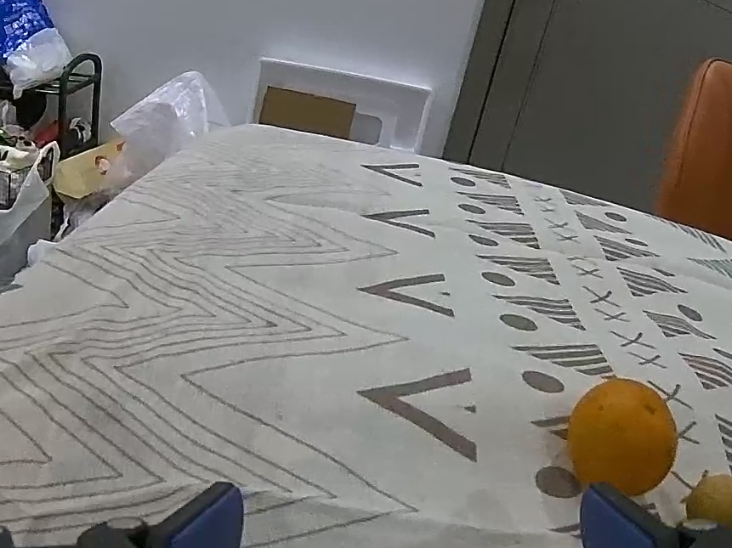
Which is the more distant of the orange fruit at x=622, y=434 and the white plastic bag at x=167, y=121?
white plastic bag
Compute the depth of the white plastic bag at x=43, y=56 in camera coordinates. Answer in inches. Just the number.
52
